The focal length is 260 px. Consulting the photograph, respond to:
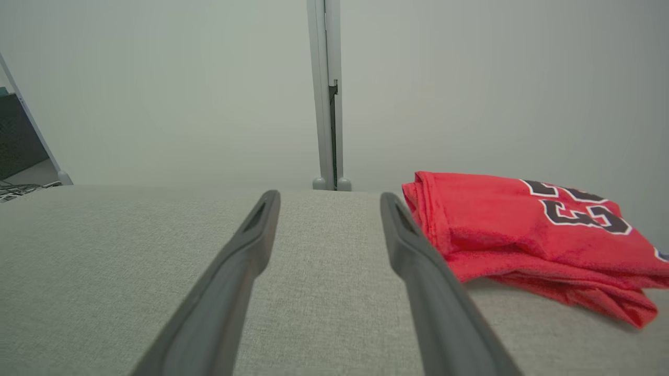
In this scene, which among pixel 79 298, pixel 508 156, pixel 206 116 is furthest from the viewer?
pixel 206 116

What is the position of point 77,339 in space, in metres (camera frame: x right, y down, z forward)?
(-0.215, 0.130, 0.201)

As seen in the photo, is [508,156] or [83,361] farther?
[508,156]

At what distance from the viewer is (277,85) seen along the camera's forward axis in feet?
2.08

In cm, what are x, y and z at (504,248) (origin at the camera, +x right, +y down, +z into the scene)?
(15.4, 5.7, 22.5)

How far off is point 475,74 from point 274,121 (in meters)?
0.49

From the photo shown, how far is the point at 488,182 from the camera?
0.31m

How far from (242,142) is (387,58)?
0.44 m

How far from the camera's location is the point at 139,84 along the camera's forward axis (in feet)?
2.27

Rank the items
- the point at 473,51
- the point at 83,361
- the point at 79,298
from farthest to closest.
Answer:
the point at 473,51 > the point at 79,298 > the point at 83,361

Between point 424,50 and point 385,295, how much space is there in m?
0.53

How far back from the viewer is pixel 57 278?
10.18 inches

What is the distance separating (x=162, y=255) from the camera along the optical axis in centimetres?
28.6

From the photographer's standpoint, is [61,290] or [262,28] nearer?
[61,290]

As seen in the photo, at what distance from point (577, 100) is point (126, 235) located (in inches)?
34.40

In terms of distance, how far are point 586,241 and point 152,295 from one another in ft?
1.32

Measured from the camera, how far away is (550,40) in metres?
0.50

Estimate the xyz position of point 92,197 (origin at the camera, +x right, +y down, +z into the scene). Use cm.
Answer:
(-42.8, 2.2, 44.0)

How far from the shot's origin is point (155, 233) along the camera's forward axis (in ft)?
1.07

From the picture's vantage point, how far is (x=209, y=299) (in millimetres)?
61

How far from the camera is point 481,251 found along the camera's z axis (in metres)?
0.23

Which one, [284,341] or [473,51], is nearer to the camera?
[284,341]

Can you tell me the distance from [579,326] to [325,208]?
29.0 cm
